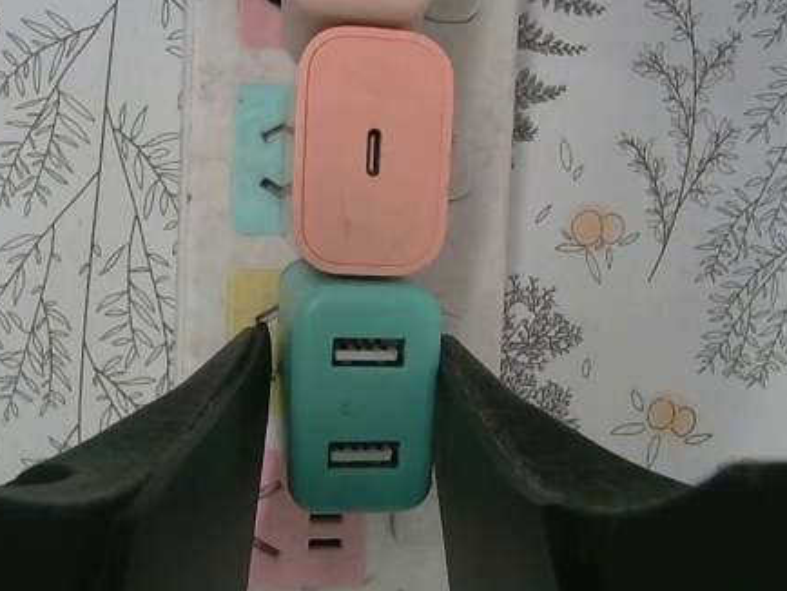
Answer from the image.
- Once the picture is given a quarter turn to the right, is the teal plug at pixel (359, 416) positioned lower or higher than the power strip?
- higher
- If the photo were cut vertically halfway between the power strip and the teal plug at pixel (359, 416), would the teal plug at pixel (359, 416) be on the right or left piece?
- left
- Scanning this photo from top to bottom, which of the power strip or the teal plug at pixel (359, 416) do you reach last?
- the teal plug
